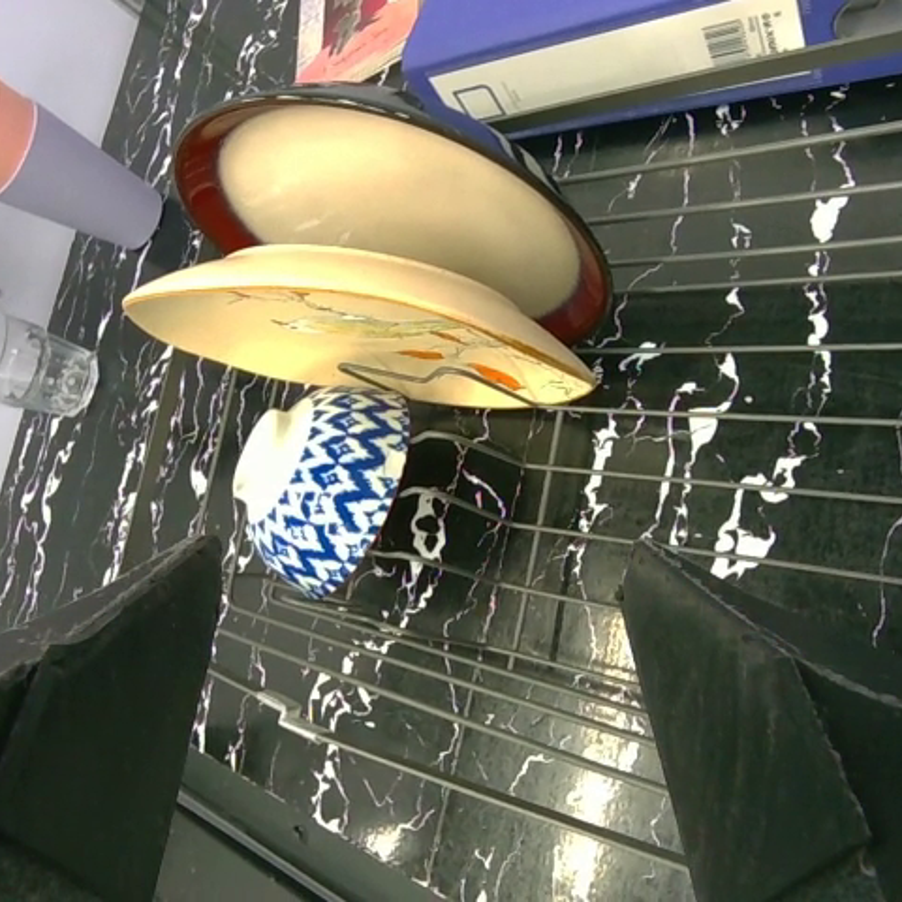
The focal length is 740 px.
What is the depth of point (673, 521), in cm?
34.0
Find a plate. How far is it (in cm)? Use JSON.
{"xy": [279, 311], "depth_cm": 31.6}
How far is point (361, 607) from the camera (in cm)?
43.6
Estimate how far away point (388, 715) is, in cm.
40.9
